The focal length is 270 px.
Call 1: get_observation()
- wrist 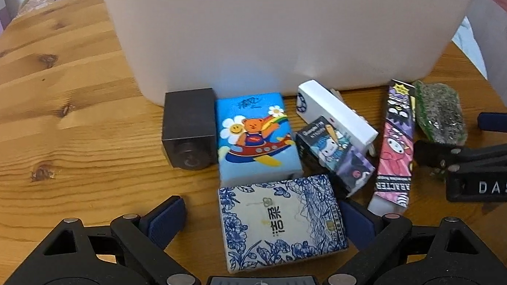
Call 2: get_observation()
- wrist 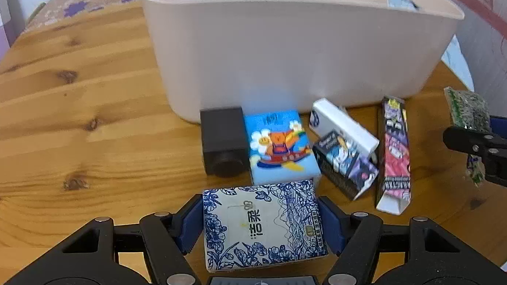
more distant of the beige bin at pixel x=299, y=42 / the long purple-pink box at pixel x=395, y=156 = long purple-pink box
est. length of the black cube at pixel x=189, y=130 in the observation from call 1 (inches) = 2.0
